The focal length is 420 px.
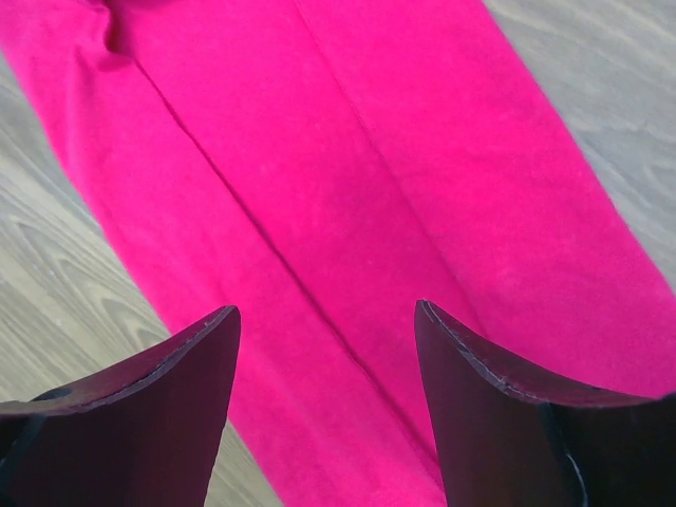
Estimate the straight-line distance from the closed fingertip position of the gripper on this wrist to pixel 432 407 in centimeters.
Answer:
4.9

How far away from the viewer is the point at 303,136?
242 millimetres

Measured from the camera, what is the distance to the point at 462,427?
91 millimetres

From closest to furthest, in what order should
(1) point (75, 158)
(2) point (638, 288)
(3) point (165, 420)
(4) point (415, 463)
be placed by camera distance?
(3) point (165, 420) < (2) point (638, 288) < (4) point (415, 463) < (1) point (75, 158)

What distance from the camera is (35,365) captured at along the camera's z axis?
0.32 metres

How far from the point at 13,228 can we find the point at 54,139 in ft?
0.28

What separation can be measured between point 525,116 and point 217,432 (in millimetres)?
202

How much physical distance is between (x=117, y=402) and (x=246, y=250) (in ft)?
0.64

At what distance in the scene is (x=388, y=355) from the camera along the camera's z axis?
245 mm

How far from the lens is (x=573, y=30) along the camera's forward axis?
0.689 ft

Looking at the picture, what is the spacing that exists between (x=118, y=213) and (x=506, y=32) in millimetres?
259

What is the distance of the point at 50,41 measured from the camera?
0.878ft

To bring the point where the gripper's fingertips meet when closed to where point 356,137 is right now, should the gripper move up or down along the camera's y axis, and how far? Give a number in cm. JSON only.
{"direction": "up", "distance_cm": 8.6}

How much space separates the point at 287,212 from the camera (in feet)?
0.82

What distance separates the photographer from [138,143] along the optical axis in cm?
26.4

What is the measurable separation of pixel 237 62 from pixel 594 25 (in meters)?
0.19

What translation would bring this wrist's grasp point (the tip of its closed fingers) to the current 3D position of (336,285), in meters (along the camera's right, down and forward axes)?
(0.003, -0.002, 0.100)

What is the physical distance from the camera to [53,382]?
31.2cm

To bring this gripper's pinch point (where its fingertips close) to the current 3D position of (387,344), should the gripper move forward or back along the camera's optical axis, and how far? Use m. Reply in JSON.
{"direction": "forward", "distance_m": 0.096}

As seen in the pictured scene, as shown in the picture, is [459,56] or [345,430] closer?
[459,56]

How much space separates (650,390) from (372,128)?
7.83 inches

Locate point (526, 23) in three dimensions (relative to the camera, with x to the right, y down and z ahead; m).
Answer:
(0.097, -0.121, 0.215)

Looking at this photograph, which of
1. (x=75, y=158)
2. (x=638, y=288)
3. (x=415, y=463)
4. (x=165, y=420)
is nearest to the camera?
(x=165, y=420)

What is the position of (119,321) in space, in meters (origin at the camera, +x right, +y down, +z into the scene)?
(-0.155, 0.046, 0.292)

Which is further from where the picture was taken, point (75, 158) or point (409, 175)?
point (75, 158)

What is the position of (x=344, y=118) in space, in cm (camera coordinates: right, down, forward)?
(0.3, -7.8, 23.5)

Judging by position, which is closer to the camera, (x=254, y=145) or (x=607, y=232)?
(x=607, y=232)
